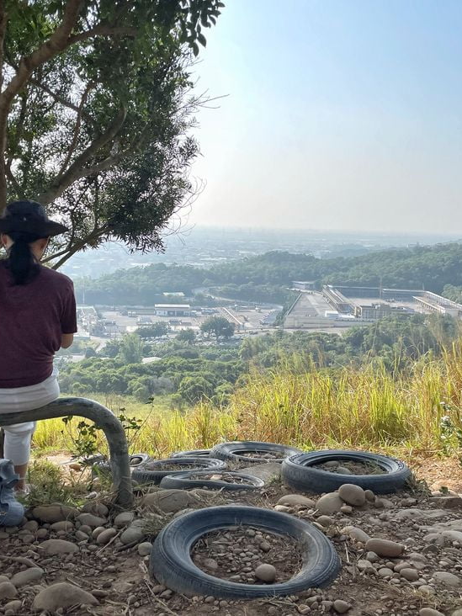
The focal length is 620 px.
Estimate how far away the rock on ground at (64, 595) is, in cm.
242.7
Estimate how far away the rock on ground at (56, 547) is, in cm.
295.5
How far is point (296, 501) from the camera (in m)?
3.775
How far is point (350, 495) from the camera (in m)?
3.725
